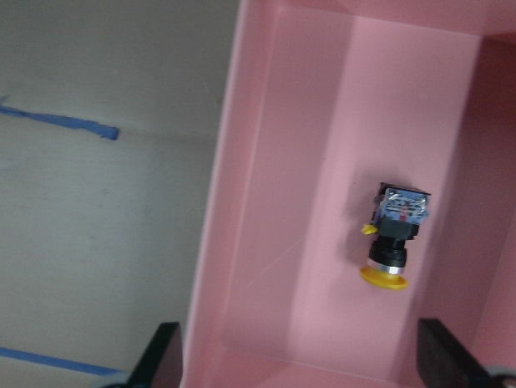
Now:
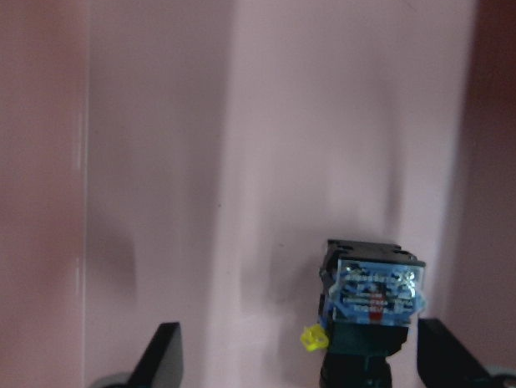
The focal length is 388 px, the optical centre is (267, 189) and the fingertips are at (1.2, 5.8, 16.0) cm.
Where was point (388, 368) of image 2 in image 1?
[405, 250]
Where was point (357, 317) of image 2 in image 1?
[393, 217]
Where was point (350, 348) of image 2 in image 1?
[388, 232]
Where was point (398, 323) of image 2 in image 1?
[414, 222]
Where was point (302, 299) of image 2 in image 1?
[362, 214]
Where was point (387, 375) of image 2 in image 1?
[404, 252]
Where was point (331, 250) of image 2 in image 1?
[383, 185]
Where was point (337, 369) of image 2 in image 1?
[380, 245]
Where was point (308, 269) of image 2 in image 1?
[367, 198]
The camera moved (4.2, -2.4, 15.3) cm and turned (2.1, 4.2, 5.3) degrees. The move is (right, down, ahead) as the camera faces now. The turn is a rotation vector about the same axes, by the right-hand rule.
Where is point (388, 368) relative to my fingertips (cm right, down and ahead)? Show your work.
Match in image 1: (405, 250)
Lens distortion: small
With the camera's turn undone = (405, 250) rotated by (-2.1, -4.2, -5.3) degrees = (380, 252)
Parallax in y = 252 − 368 = -116 px
Pixels from centre = 252 − 189 = 63 px
Depth = (focal length × move down − pixels from centre × move ahead) ÷ parallax = (388 × (-2.4) − 63 × 15.3) ÷ (-116) = (-931.2 − 963.9) ÷ (-116) = -1895.1 ÷ (-116) = 16.3 cm
Right of the camera = (x − centre x) × depth ÷ focal length = (388 − 267) × 16.3 ÷ 388 = 5.1 cm
Down from the camera = (y − centre y) × depth ÷ focal length = (368 − 189) × 16.3 ÷ 388 = 7.5 cm
Offset = (right, down, depth) − fingertips = (5.1, 7.5, 16.3) − (1.2, 5.8, 16.0) = (3.9, 1.7, 0.3) cm
Between the fingers? no
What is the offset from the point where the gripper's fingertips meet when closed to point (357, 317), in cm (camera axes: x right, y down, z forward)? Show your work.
Match in image 1: (393, 217)
Lens distortion: small
With the camera's turn undone = (393, 217) rotated by (-2.1, -4.2, -5.3) degrees = (365, 220)
Parallax in y = 220 − 317 = -97 px
Pixels from centre = 220 − 189 = 31 px
Depth = (focal length × move down − pixels from centre × move ahead) ÷ parallax = (388 × (-2.4) − 31 × 15.3) ÷ (-97) = (-931.2 − 474.3) ÷ (-97) = -1405.5 ÷ (-97) = 14.5 cm
Right of the camera = (x − centre x) × depth ÷ focal length = (357 − 267) × 14.5 ÷ 388 = 3.4 cm
Down from the camera = (y − centre y) × depth ÷ focal length = (317 − 189) × 14.5 ÷ 388 = 4.8 cm
Offset = (right, down, depth) − fingertips = (3.4, 4.8, 14.5) − (1.2, 5.8, 16.0) = (2.2, -1.0, -1.5) cm
Between the fingers? maybe
